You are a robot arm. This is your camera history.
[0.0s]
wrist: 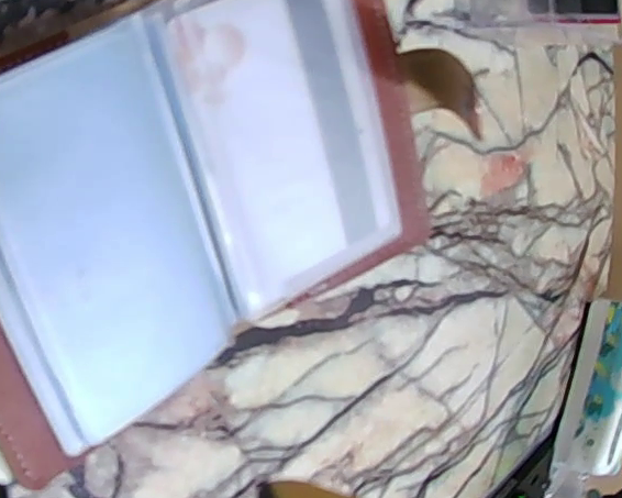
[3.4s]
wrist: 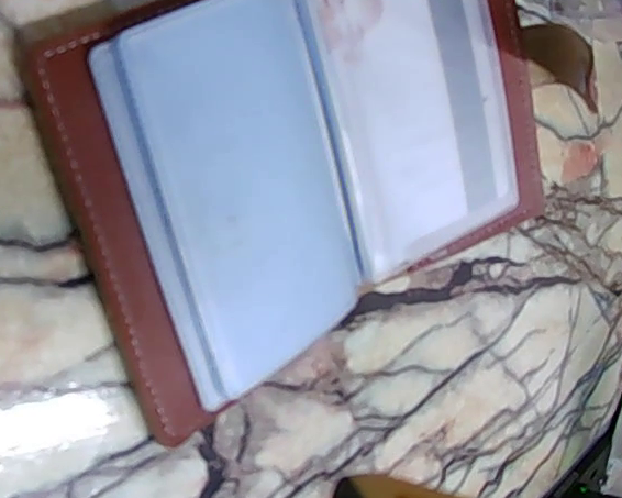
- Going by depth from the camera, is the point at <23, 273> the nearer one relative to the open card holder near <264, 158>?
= Yes
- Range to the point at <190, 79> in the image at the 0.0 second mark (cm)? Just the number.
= 18.6
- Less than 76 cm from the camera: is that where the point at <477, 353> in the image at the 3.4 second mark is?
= Yes
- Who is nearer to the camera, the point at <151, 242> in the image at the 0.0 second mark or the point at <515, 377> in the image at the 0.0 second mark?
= point at <151, 242> in the image at the 0.0 second mark
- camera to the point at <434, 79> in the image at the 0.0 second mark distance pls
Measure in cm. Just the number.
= 21.8
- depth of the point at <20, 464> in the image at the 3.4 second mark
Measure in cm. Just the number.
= 15.1
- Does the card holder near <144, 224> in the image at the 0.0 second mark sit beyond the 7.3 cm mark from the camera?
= Yes
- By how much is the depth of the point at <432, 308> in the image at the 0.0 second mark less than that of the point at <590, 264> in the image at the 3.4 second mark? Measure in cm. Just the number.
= 9.0
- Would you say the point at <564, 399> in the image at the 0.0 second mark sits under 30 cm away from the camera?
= No
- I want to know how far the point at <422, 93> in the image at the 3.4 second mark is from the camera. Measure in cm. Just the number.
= 20.5
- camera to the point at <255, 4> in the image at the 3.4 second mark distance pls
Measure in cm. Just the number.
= 17.0
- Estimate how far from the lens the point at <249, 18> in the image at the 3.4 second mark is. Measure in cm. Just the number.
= 16.9
